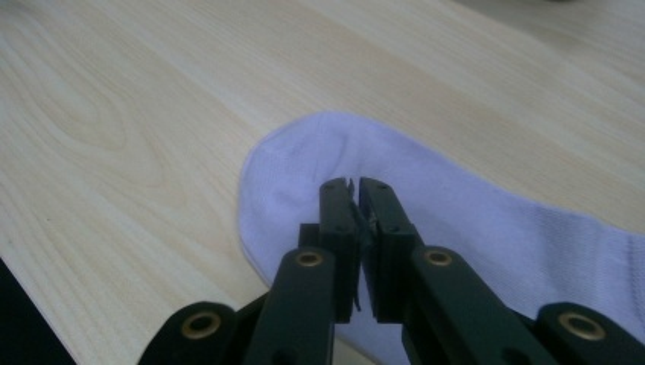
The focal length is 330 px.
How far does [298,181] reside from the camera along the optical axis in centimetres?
14.4

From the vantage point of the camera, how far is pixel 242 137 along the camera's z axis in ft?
0.52

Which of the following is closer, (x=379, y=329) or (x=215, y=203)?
(x=379, y=329)

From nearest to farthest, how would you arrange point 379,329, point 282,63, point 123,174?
point 379,329 < point 123,174 < point 282,63

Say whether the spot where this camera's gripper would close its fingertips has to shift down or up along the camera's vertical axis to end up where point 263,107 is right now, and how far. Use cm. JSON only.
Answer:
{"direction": "up", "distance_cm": 4.4}

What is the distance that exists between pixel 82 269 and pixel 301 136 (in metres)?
0.11

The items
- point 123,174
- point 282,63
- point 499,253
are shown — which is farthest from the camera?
point 282,63

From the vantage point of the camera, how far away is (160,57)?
0.18 m

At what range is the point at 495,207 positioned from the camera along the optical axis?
5.41 inches

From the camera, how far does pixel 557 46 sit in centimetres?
17.4

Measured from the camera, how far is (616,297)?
0.396ft

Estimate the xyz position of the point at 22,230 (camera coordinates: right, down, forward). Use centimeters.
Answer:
(-12.9, 2.1, 14.1)

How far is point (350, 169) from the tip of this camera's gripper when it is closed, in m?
0.04

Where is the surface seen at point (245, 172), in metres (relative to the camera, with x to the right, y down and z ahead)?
(-0.034, -0.004, 0.149)

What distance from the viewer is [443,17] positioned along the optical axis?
0.609 feet

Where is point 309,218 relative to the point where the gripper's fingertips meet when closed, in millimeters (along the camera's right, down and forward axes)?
(-14, 8, 21)

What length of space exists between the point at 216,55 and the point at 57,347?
0.488ft

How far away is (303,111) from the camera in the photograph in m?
0.16

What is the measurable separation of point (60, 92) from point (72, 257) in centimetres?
9.4

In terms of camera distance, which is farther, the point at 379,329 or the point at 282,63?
the point at 282,63

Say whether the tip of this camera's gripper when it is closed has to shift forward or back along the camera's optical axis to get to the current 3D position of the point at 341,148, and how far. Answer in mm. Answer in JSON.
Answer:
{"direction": "forward", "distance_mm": 39}

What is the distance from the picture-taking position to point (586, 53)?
0.17 m

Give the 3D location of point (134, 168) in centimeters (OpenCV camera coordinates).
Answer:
(-8.7, -0.7, 15.2)

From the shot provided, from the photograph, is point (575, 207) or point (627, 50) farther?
point (627, 50)

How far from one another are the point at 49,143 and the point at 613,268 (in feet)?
0.82

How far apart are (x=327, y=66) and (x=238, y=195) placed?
0.08 metres
